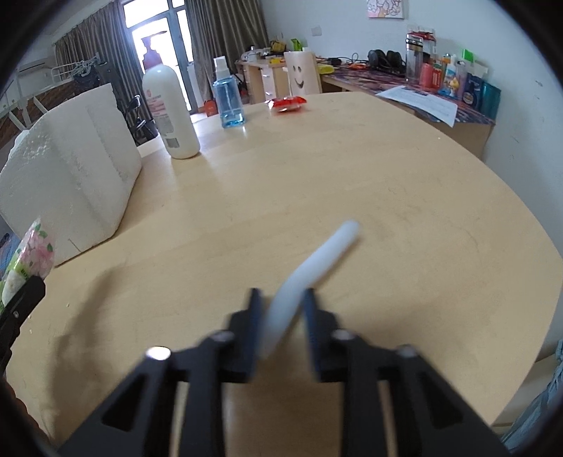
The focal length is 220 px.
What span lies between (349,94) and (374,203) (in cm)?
39.3

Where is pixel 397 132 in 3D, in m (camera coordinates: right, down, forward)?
(0.177, -0.165, 0.266)

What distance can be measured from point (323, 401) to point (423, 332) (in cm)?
7.3

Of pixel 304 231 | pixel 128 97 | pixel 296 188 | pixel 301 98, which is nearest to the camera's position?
pixel 304 231

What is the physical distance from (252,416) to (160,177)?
0.937ft

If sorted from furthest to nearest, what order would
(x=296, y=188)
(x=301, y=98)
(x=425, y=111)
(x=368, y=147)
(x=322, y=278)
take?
(x=425, y=111)
(x=301, y=98)
(x=368, y=147)
(x=296, y=188)
(x=322, y=278)

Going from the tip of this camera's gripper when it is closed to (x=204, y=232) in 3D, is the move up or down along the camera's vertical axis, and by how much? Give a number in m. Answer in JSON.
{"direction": "up", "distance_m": 0.042}

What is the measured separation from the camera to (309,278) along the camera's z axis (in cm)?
13.3

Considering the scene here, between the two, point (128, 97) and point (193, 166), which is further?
point (128, 97)

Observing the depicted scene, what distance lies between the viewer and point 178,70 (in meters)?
2.293

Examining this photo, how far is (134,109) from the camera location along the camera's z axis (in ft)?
5.829

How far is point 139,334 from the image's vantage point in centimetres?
12.2

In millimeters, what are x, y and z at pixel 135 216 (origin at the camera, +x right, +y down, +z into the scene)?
(-168, -27, 206)

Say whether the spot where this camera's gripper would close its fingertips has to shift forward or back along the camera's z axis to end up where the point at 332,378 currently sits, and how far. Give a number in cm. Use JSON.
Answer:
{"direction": "back", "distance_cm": 6.5}

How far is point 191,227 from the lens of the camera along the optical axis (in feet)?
0.597

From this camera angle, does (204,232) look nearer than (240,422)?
No

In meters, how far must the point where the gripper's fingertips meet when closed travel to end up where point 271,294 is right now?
0.010

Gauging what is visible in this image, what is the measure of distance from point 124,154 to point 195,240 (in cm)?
19.8

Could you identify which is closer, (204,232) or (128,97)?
(204,232)

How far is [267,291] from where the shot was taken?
13.7cm

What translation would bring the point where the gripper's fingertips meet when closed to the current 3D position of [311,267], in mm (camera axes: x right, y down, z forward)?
(18, -19, 6)

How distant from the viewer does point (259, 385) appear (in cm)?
10.0

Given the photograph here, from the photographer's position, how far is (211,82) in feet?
8.031

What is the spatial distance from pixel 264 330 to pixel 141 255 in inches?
5.32

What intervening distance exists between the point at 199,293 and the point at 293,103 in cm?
33.6

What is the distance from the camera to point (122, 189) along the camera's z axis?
212 millimetres

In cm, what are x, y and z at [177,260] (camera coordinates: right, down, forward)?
(-8.5, 1.7, 16.0)
